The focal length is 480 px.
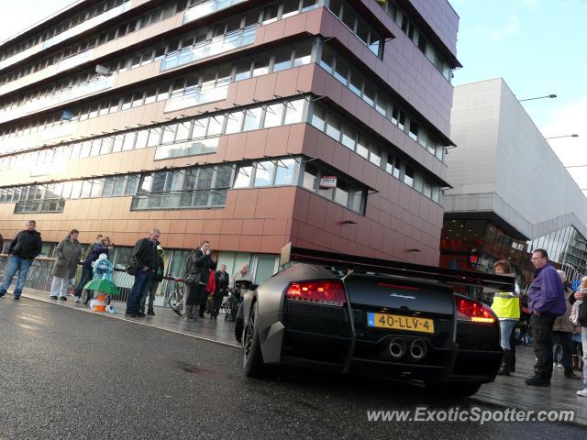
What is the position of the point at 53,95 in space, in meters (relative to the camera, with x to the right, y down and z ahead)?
(-17.81, -9.23, 35.50)

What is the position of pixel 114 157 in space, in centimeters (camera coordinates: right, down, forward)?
(-1070, -375, 2853)

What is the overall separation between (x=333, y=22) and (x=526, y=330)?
52.2 feet

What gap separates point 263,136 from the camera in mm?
21031

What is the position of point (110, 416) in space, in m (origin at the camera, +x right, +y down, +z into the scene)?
(-0.98, 1.05, 2.56)

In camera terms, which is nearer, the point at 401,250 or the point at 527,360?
the point at 527,360

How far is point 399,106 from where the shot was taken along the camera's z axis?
26.1 meters

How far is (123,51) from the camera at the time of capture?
30.0 meters

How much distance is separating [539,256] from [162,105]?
23623mm

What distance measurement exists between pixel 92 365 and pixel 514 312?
5.99 m

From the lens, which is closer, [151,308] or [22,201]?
[151,308]

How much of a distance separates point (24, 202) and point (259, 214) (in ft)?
78.8

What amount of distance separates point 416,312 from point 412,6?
87.2ft

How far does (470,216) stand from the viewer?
33719 millimetres

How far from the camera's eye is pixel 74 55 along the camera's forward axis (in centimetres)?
3456

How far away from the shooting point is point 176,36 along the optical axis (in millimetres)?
27125

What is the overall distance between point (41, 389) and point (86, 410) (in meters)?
0.58

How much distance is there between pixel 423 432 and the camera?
2.86 m

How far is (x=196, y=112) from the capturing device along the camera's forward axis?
2422cm

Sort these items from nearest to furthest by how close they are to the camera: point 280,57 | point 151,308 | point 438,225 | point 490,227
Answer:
point 151,308 → point 280,57 → point 438,225 → point 490,227

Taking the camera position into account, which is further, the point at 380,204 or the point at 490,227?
the point at 490,227

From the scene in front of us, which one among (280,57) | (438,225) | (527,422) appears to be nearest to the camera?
(527,422)

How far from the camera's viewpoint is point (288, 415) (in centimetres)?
290
